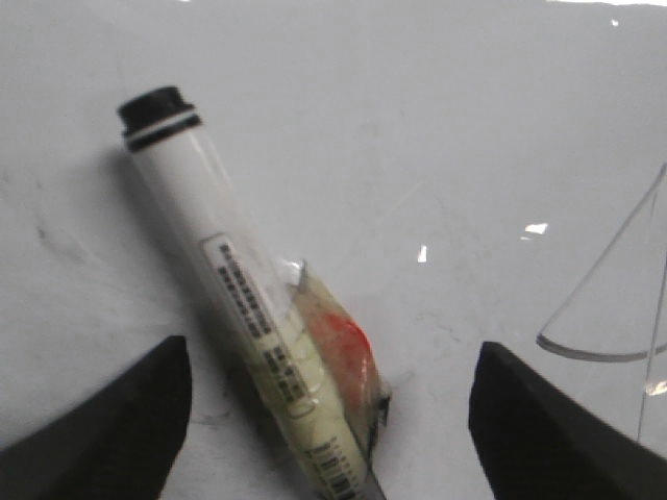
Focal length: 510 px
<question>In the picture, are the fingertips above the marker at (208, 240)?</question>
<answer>No.</answer>
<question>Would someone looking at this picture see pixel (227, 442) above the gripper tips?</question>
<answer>No.</answer>
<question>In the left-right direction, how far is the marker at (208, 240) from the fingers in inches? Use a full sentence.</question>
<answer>To be in line with the marker at (208, 240), the fingertips should slide 1 inch left.</answer>
